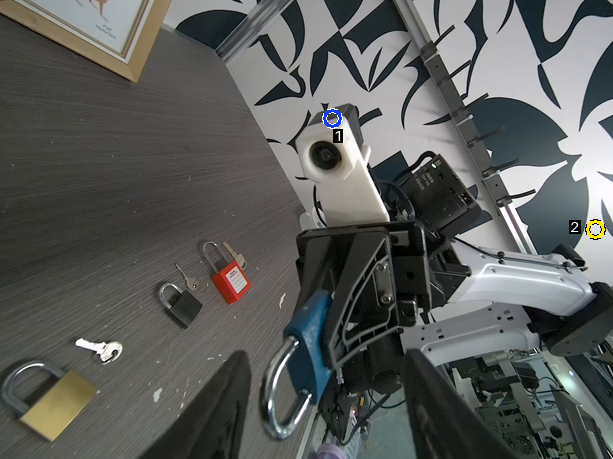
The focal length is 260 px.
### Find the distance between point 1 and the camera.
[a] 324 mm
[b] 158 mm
b

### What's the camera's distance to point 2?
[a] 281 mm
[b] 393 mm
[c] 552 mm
c

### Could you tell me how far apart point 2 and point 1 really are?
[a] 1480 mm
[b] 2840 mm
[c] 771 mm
c

